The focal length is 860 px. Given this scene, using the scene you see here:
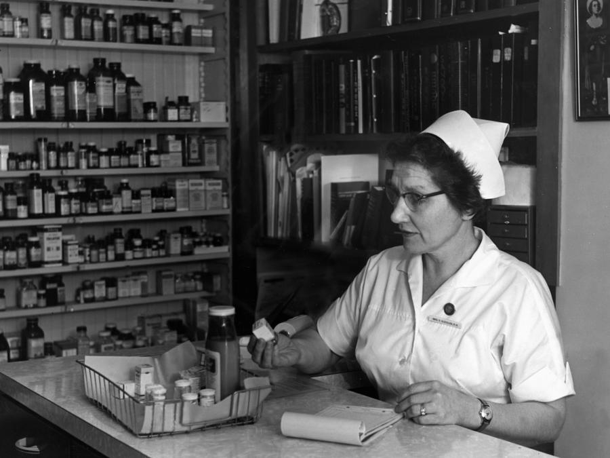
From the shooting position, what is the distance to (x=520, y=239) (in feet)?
8.30

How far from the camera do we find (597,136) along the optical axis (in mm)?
2359

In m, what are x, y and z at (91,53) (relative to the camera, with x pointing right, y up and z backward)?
(-1.11, 0.91, -4.48)

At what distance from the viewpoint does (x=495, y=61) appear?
264 centimetres

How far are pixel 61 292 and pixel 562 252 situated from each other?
8.82ft

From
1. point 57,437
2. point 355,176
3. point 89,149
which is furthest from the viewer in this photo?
point 89,149

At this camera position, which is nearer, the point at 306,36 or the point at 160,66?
the point at 306,36

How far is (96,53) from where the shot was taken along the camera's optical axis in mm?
4516

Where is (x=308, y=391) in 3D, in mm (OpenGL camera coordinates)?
(7, -366, -1950)

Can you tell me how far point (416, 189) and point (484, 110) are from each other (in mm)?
759

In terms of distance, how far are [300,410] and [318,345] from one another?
0.52m

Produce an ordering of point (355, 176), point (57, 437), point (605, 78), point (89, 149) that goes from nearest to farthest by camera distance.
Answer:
point (57, 437)
point (605, 78)
point (355, 176)
point (89, 149)

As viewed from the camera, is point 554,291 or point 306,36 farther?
point 306,36

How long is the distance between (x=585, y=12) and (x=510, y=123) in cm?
39

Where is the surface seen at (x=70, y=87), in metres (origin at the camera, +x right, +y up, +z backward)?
(-1.14, 0.68, -4.19)

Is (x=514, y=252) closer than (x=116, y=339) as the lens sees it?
Yes

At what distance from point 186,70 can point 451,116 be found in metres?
2.99

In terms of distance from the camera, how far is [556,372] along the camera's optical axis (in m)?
1.88

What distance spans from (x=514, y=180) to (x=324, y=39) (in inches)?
45.7

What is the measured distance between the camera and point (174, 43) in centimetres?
454

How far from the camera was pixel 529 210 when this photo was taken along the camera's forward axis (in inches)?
99.0

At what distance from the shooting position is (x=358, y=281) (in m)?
2.34

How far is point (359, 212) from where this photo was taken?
130 inches
